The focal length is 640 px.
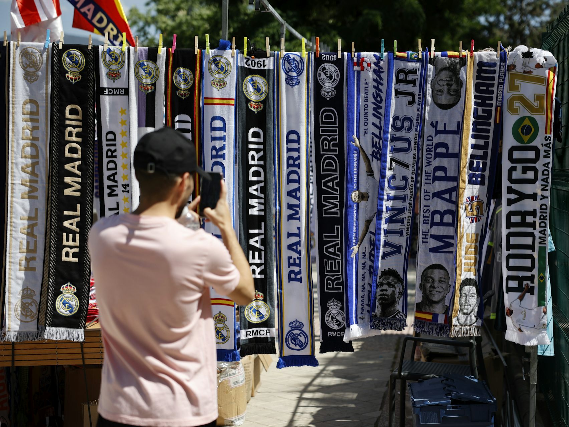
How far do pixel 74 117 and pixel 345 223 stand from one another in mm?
1824

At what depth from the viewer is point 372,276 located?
409 cm

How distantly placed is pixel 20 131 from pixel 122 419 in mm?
2519

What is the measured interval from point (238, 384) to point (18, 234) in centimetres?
238

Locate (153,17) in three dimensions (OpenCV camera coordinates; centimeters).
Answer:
(-599, -899, 2934)

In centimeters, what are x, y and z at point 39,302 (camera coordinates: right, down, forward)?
(-156, 57, 406)

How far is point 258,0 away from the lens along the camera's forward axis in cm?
621

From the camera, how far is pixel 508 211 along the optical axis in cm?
389

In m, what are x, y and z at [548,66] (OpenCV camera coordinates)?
(1.57, -0.87, 3.84)

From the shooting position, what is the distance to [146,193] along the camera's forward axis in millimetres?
2146

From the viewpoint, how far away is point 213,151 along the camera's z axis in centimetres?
402

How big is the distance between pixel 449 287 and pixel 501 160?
85 centimetres

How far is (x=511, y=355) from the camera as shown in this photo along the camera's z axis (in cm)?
564

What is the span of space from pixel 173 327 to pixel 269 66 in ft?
7.81

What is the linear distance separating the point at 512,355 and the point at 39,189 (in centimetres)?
412

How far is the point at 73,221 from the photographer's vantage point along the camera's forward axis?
4.04 meters

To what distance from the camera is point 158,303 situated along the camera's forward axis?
2071 millimetres

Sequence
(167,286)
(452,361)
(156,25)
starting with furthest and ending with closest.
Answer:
1. (156,25)
2. (452,361)
3. (167,286)

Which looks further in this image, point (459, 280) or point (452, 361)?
point (452, 361)

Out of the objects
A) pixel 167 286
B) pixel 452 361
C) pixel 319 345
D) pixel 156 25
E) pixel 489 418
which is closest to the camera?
pixel 167 286

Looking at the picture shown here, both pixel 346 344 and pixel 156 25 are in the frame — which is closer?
pixel 346 344

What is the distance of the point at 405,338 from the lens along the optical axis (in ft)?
14.9

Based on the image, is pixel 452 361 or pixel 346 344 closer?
pixel 346 344
